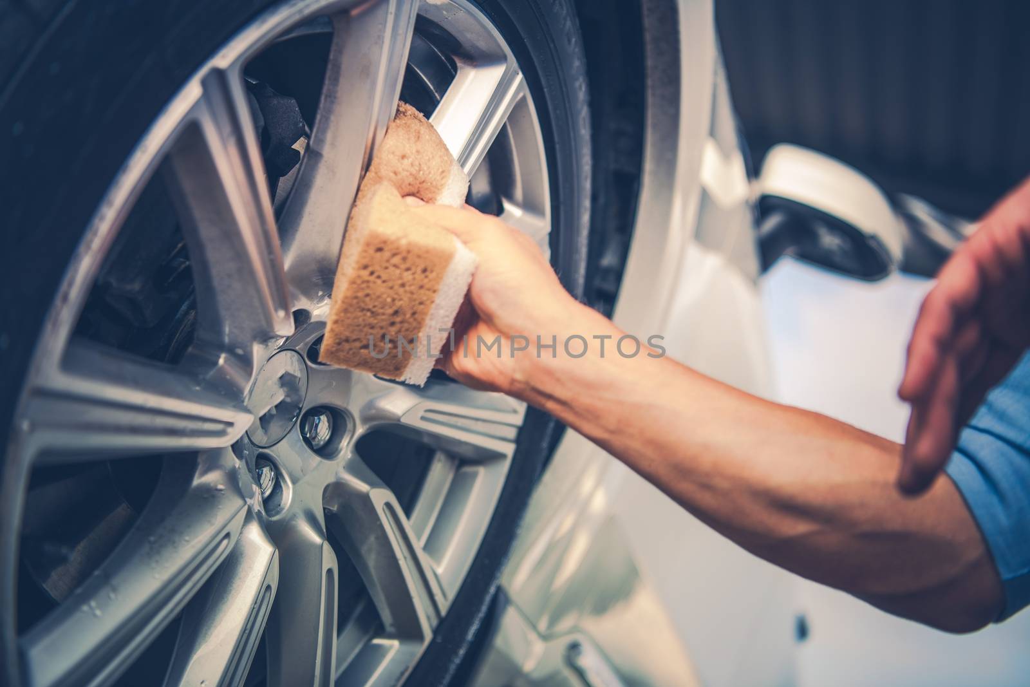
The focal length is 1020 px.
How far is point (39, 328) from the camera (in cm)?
48.6
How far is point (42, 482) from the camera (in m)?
0.590
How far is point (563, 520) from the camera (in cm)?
94.9
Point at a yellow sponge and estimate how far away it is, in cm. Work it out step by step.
Location: (399, 259)
Opposite edges: (380, 375), (421, 115)
Apparent size = √((421 - 380)² + (375 - 115)²) = 263 px
Physical size ≈ 16.3 cm
Distance = focal length × physical size / apparent size = 1020 × 16.3 / 263 = 63.2 cm
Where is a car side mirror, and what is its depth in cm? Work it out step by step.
Location: (825, 214)
Opposite edges: (759, 175), (900, 259)
Apparent size = √((900 - 759)² + (259 - 175)²) = 164 px
Physical size ≈ 20.4 cm
Distance = focal length × physical size / apparent size = 1020 × 20.4 / 164 = 126.9 cm
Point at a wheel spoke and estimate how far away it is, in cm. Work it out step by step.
Location: (229, 221)
Opposite edges: (210, 74), (245, 355)
Apparent size = √((245 - 210)² + (355 - 74)²) = 283 px
Physical size ≈ 15.9 cm
Distance = focal length × physical size / apparent size = 1020 × 15.9 / 283 = 57.3 cm
